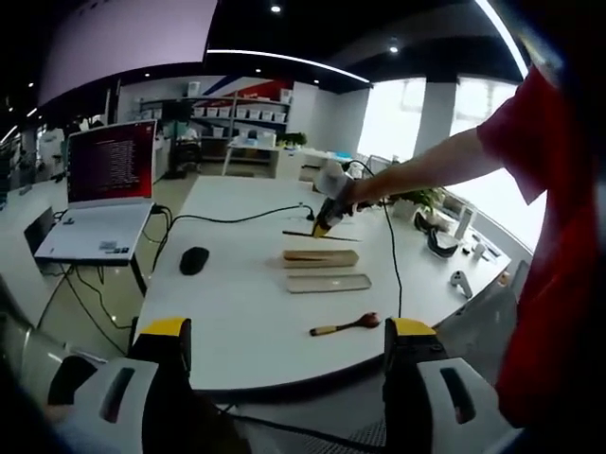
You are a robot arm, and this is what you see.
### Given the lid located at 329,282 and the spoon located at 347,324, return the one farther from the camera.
The lid.

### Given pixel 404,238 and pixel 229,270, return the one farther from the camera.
Pixel 404,238.

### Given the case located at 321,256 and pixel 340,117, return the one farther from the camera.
Pixel 340,117.

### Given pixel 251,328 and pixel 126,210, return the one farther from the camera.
Pixel 126,210.

